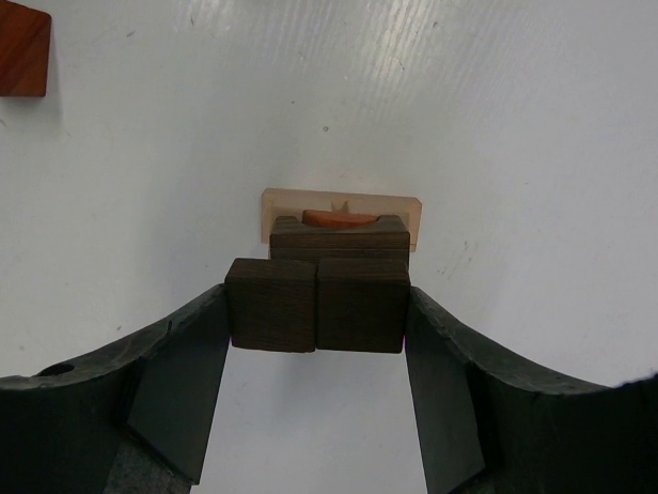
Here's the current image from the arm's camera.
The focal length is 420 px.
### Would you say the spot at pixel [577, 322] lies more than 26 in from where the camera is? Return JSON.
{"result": false}

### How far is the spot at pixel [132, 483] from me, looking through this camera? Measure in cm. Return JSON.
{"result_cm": 8.0}

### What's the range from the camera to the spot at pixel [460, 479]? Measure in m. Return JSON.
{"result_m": 0.081}

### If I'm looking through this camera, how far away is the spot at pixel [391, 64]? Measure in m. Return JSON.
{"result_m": 0.223}

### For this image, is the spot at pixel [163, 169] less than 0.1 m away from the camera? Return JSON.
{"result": false}

